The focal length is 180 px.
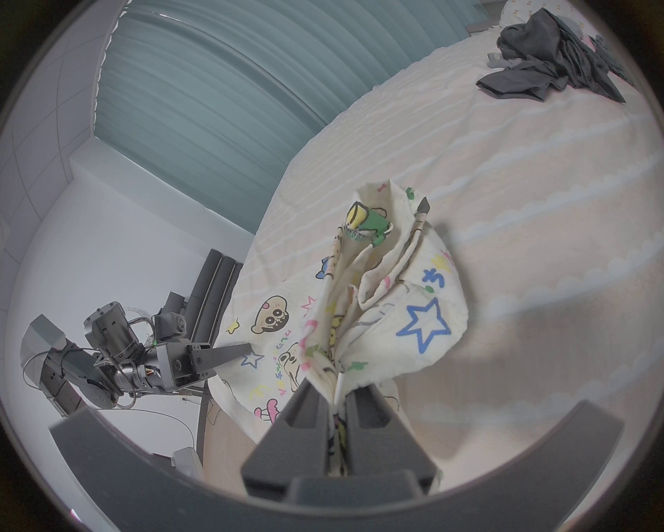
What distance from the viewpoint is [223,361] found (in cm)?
16.5

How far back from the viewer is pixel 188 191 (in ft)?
5.438

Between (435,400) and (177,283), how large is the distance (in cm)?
226.2

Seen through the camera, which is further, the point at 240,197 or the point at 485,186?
the point at 240,197

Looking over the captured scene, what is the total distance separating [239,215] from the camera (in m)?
2.030

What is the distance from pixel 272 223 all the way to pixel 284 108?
1.089 metres

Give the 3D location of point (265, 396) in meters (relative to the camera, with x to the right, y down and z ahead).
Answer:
(-0.067, 0.130, 0.150)

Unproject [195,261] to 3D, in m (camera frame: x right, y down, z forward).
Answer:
(-1.563, -0.057, 1.750)

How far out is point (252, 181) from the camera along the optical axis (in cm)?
165.3

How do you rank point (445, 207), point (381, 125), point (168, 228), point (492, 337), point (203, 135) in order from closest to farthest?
point (492, 337) → point (445, 207) → point (381, 125) → point (203, 135) → point (168, 228)

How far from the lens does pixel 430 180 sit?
0.210 meters

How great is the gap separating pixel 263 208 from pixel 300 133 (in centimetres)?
99.7

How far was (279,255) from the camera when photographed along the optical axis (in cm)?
46.1

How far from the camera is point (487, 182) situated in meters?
0.146

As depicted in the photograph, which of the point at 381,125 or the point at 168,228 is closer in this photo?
the point at 381,125

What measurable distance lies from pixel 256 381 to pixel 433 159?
1.218 feet

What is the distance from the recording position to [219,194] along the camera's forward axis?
5.716ft

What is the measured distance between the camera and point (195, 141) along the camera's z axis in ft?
3.957

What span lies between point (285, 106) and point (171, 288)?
2.005 meters

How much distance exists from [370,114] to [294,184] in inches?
16.13

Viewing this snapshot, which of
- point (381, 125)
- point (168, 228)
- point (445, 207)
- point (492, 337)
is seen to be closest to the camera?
point (492, 337)

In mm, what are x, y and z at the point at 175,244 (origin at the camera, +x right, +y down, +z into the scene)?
(-1759, -246, 1603)

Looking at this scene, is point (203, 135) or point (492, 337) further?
point (203, 135)
